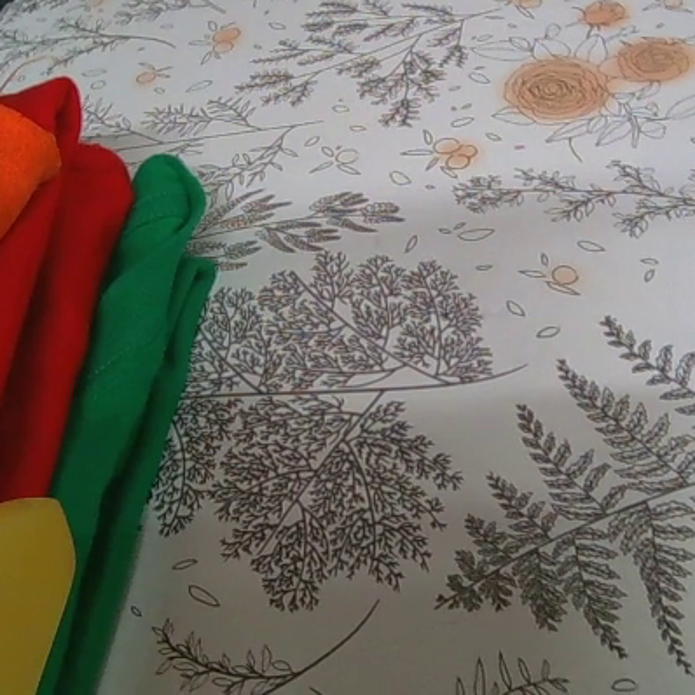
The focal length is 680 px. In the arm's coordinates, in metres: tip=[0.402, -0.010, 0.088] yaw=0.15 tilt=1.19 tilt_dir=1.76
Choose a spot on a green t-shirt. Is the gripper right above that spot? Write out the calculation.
Green t-shirt: pixel (137, 329)
Where the gripper would land: (443, 653)
Error right in the picture ~ -0.076 m
Error up in the picture ~ 0.076 m
Picture right, in the arm's axes = (cos(yaw), sin(yaw)) = (cos(0.15), sin(0.15)) = (0.989, 0.149)
Picture up, in the arm's axes = (-sin(yaw), cos(yaw)) = (-0.149, 0.989)
Move = error right * picture right + error up * picture up = -0.076 * (0.989, 0.149) + 0.076 * (-0.149, 0.989) = (-0.086, 0.064) m
Target = tip + move = (0.402, -0.010) + (-0.086, 0.064) = (0.316, 0.054) m
Distance to move = sqrt((-0.086)**2 + 0.064**2) = 0.107 m
Lined up (within 0.02 m)? 0.107 >= 0.02, so no
